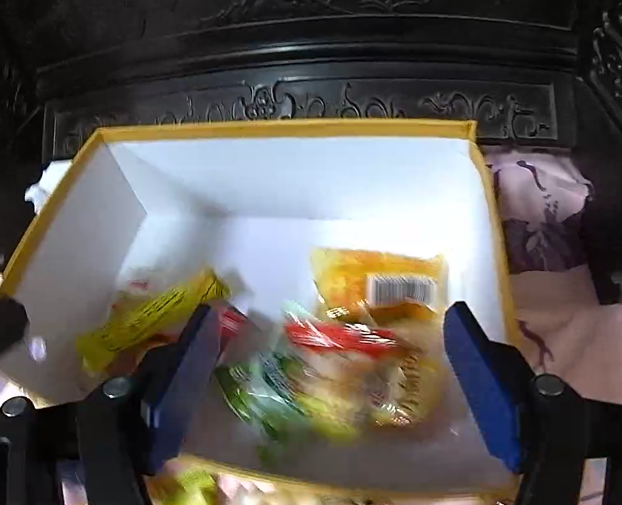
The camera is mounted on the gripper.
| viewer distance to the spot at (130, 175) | 348 mm |
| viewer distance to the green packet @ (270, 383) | 251 mm |
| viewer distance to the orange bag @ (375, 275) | 275 mm |
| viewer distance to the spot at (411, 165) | 279 mm |
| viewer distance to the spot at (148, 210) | 393 mm |
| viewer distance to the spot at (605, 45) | 226 mm |
